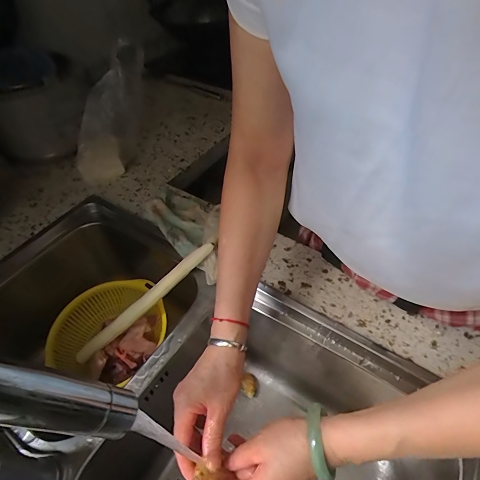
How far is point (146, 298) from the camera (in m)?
0.558
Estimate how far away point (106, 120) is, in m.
0.614
